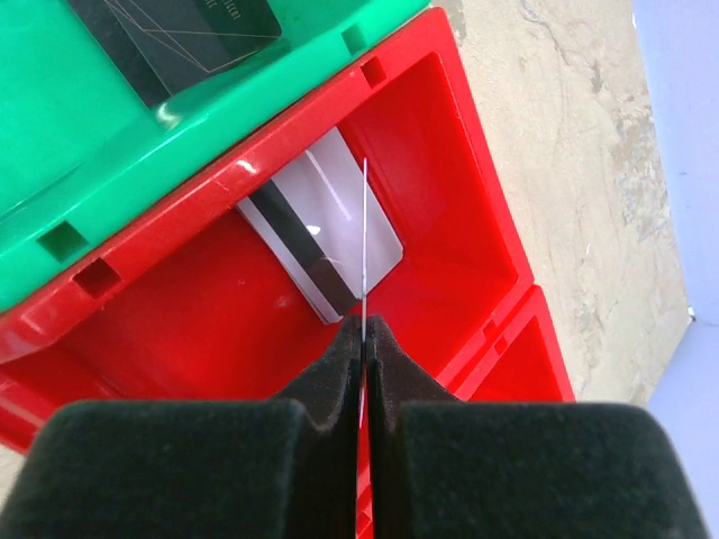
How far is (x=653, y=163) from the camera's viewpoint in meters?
0.42

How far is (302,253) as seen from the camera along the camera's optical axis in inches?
7.90

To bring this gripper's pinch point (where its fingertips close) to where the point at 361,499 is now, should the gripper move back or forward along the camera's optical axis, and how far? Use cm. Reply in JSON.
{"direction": "back", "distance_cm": 6.1}

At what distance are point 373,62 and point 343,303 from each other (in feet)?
0.41

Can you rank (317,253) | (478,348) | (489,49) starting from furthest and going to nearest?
(489,49), (317,253), (478,348)

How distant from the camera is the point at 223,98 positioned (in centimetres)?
9.9

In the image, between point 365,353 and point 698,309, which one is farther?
point 698,309

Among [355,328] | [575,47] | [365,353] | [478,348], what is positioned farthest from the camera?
[575,47]

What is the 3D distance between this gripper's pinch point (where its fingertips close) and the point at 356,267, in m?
0.07

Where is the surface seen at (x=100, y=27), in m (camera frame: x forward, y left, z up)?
(0.143, 0.088, 0.082)

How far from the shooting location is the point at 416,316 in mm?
203

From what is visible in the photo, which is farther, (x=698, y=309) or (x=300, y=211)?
(x=698, y=309)

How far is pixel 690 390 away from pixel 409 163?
0.57 metres

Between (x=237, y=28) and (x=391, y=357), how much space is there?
0.14 metres

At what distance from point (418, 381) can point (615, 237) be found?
15.13 inches

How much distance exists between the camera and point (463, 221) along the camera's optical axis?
0.607ft

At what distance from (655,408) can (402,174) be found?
0.54m

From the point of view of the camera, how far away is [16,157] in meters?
0.14

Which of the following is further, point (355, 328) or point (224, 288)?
point (224, 288)

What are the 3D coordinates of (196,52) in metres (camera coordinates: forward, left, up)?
(0.160, 0.062, 0.082)

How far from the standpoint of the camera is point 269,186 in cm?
18.4

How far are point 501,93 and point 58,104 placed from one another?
23.5cm

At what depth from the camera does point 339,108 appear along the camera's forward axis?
0.377ft

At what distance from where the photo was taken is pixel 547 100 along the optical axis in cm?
30.3

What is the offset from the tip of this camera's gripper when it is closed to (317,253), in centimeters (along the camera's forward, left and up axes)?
(5.5, 2.2, 2.6)

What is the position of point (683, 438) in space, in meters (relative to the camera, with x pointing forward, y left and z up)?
(0.518, -0.377, -0.194)

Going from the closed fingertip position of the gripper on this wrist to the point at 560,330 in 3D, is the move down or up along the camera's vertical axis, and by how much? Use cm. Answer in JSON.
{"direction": "down", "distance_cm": 3.1}
